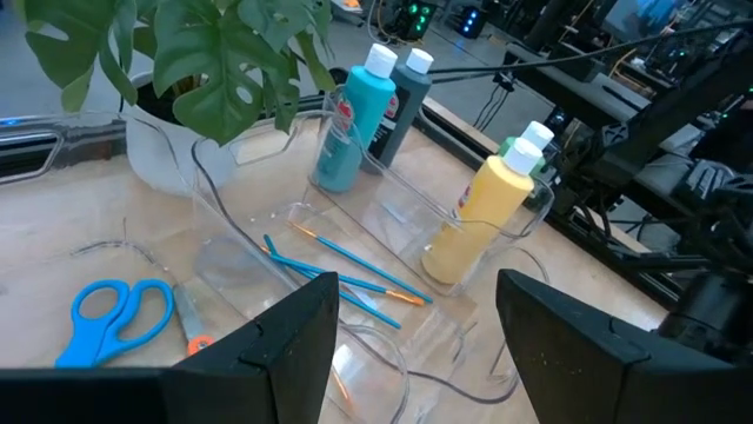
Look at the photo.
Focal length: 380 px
Q: If the gripper shifted slightly right, as seen from its camera, would its distance to the orange-handled scissors at pixel column 190, row 322 become smaller or larger?
A: larger
Q: Turn this picture through a half turn: is the blue scissors at pixel column 95, row 345 then on the left or right of it?
A: right
Q: Suppose the image is cut in two down the middle and only the right piece is saved. Is the blue scissors at pixel column 95, row 345 in the saved piece?
A: no
Q: If the image were rotated by four quarter turns, would the orange-handled scissors at pixel column 190, row 322 sit on the left or right?
A: left
